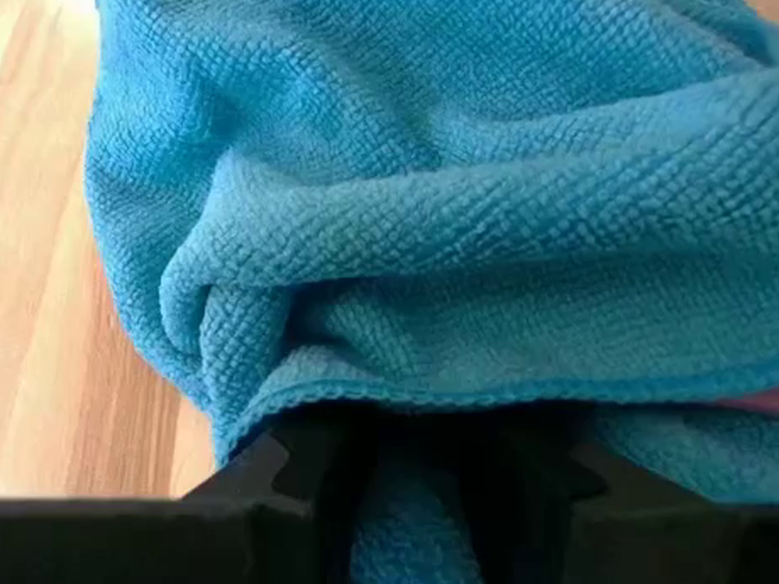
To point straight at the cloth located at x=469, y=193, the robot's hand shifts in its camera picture up.
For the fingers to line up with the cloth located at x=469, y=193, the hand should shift 0.8 cm right.
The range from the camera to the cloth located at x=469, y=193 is 8.4 cm.
